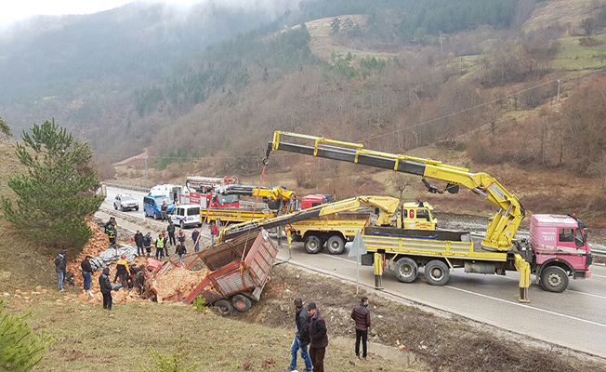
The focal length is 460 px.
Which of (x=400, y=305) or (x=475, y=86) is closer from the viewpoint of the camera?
(x=400, y=305)

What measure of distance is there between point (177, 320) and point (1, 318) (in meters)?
7.70

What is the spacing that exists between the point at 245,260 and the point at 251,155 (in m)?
57.8

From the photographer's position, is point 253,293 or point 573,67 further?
point 573,67

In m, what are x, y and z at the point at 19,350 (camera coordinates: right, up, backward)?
(-3.09, -1.79, -4.98)

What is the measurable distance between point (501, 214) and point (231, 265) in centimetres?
948

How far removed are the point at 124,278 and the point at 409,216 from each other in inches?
510

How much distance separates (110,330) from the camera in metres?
11.0

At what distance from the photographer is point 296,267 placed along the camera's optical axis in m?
19.7

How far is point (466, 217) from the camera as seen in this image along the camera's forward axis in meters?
35.7

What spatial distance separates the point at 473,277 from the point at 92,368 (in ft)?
46.3

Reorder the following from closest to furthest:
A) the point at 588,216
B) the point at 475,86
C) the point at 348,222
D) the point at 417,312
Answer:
the point at 417,312, the point at 348,222, the point at 588,216, the point at 475,86

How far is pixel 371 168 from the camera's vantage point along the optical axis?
53.7m

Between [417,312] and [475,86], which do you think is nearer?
[417,312]

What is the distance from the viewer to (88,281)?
53.0 ft

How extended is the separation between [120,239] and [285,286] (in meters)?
14.5

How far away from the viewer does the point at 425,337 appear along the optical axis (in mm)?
12312

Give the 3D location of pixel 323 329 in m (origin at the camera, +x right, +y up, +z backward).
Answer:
(0.38, -2.63, -8.36)

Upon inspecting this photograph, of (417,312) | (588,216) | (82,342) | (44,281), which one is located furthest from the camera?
(588,216)

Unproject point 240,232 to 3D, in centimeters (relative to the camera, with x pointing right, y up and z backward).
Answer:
(-302, -226, -2197)

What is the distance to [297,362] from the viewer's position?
31.5ft

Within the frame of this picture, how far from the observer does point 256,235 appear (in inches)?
709

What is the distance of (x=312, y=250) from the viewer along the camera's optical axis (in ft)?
73.5
